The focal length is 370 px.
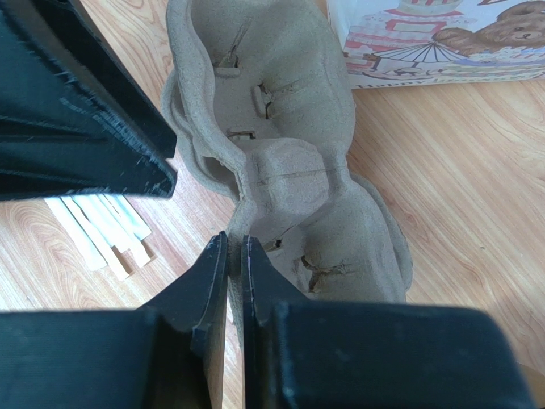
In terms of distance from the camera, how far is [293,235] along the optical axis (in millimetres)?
206

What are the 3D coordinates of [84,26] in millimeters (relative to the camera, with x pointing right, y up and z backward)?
(-71, 67, -130)

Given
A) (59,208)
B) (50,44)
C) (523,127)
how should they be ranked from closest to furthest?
(50,44)
(523,127)
(59,208)

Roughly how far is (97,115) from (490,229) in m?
0.29

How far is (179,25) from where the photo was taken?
153mm

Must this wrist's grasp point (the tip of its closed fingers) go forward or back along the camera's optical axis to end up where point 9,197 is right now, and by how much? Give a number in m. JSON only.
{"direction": "back", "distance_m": 0.031}

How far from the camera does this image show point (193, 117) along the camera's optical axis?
0.15 m

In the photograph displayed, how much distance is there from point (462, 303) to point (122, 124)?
0.28 metres

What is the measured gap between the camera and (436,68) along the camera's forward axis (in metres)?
0.23

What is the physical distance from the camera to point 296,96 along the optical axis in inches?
8.53

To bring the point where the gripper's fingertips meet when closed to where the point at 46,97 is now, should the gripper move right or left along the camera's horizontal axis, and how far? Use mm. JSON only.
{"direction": "left", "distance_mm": 56}

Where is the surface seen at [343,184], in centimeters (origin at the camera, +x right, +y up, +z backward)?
(3.7, 1.0, -19.9)

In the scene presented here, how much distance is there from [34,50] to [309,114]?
5.74 inches

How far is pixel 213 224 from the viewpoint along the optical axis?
313mm

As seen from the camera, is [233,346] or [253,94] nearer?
[253,94]

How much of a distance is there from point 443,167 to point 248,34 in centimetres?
18.2

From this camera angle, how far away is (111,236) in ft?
1.04

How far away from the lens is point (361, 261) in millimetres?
204

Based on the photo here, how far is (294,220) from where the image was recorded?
18.3cm

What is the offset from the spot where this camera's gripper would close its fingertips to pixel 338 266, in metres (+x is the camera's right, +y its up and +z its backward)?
(0.053, -0.018, -0.060)

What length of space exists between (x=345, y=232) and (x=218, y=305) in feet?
0.43

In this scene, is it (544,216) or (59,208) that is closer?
(544,216)

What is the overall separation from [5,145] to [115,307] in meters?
0.26

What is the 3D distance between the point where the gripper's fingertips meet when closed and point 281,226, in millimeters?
41

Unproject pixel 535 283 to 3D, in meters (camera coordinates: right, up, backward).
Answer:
(0.194, -0.059, -0.293)

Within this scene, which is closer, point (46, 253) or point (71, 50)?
point (71, 50)

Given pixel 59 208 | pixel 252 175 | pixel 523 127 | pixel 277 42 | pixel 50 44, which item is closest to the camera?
pixel 50 44
